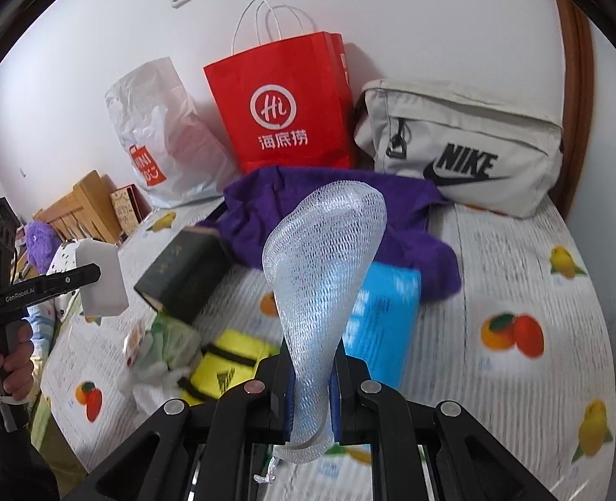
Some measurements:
From where this photo was taken, how far away is the spot at pixel (116, 390)? A rough figure will do.

~234 millimetres

Which is closer to the camera if you compare the yellow pouch at (223, 363) and the worktop at (518, 258)?

The yellow pouch

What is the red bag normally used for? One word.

Carrying

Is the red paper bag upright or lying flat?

Upright

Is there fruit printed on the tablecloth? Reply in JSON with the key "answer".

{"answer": "yes"}

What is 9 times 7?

It's 63

